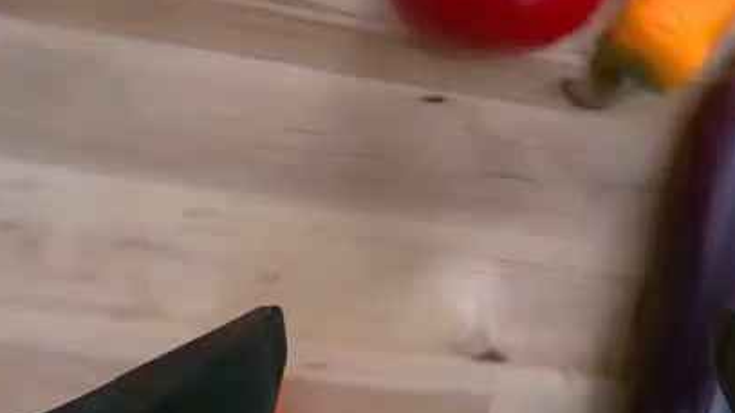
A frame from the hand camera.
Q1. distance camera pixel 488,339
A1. 7.7 inches

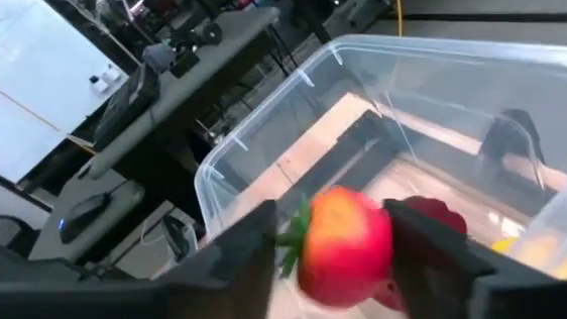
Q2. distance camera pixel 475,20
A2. 74.3 inches

